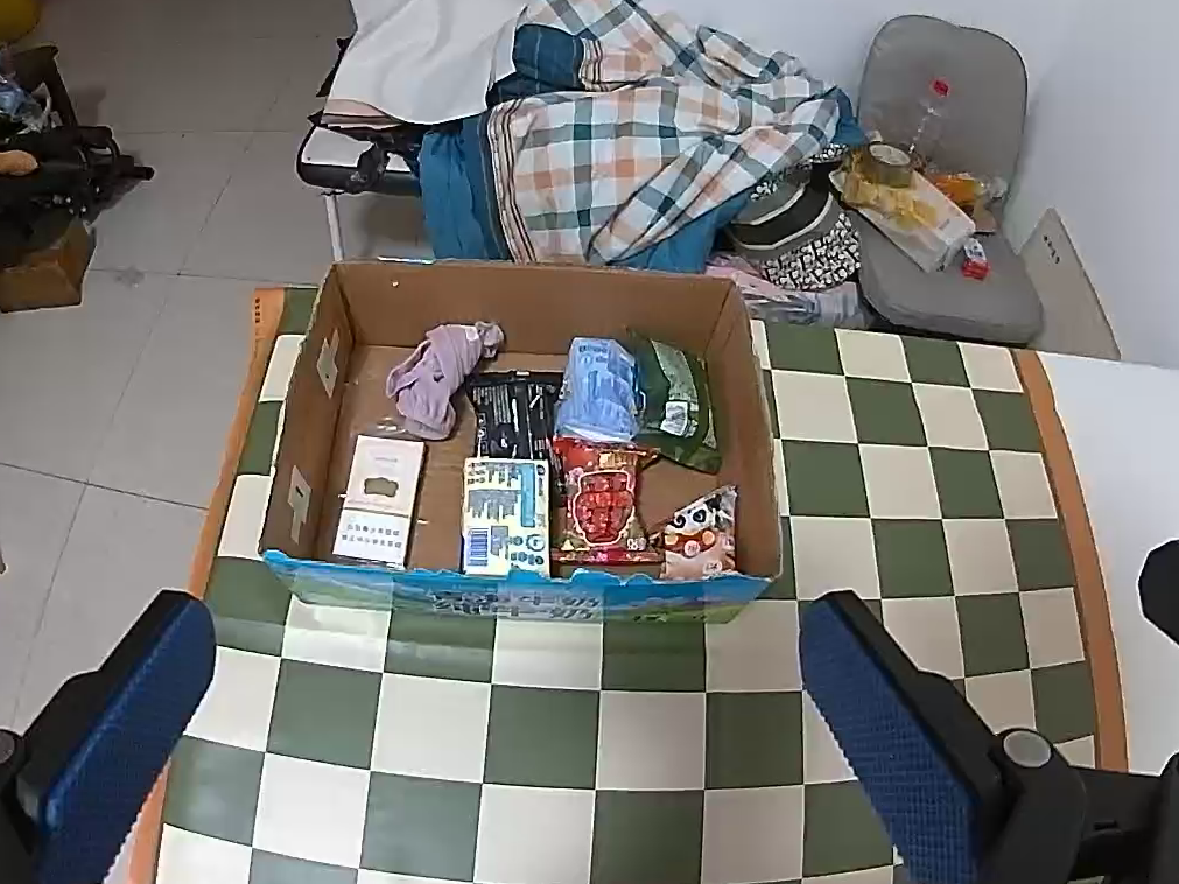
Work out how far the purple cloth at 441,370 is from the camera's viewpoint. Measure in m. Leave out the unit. 0.595
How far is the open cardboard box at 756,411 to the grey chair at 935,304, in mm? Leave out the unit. 862
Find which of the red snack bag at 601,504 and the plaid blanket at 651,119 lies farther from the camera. plaid blanket
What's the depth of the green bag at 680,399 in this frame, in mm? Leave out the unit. 563
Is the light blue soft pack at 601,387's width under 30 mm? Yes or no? no
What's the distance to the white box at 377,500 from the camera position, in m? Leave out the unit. 0.559
